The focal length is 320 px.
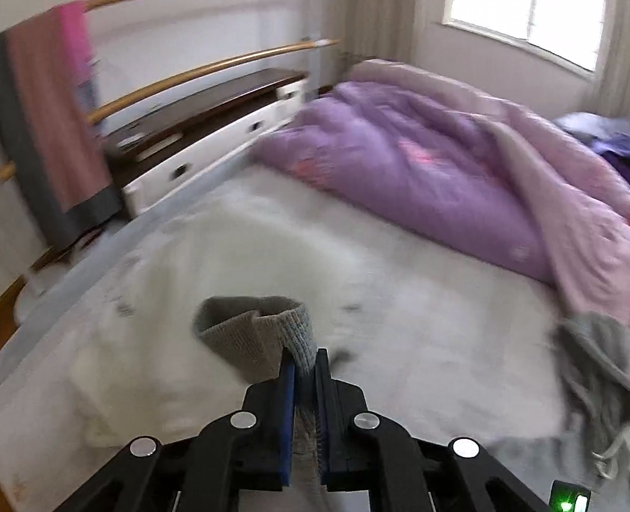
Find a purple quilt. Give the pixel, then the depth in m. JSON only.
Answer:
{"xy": [460, 173], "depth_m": 0.686}

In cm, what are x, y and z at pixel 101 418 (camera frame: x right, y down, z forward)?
(-22.8, 17.0, 25.7)

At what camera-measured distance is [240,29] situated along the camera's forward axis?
1.78 m

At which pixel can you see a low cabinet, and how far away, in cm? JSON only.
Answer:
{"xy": [209, 132], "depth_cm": 151.0}

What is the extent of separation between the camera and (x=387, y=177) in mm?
670

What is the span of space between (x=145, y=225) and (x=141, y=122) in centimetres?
107.8

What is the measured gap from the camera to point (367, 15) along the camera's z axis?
2.30 m

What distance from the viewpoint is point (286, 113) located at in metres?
2.01

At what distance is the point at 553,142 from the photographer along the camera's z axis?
0.82 metres

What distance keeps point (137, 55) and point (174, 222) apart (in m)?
1.33

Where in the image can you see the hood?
(598, 358)

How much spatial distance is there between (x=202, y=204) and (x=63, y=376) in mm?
448

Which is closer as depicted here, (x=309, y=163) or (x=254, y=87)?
(x=309, y=163)

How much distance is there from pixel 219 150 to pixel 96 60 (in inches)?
33.30

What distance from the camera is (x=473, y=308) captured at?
51.7cm

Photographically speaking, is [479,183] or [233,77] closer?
[479,183]

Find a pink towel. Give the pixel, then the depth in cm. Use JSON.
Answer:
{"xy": [51, 110], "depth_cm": 77.5}

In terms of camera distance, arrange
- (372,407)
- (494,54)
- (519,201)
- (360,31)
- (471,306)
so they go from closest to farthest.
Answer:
1. (372,407)
2. (471,306)
3. (519,201)
4. (494,54)
5. (360,31)

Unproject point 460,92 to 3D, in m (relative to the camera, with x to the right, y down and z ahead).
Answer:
(0.507, -0.576, 0.944)

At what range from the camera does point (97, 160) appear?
1.02 metres

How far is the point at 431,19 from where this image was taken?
213.7 centimetres
